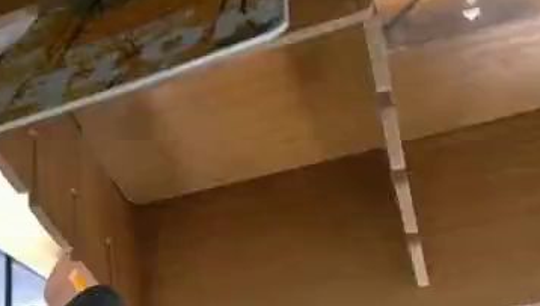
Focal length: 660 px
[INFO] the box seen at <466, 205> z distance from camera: 9.8 inches
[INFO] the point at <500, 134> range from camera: 10.2 inches
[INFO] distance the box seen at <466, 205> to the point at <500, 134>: 1.2 inches
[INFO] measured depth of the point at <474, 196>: 9.8 inches
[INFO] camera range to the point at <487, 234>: 9.5 inches
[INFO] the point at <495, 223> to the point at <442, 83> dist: 2.1 inches
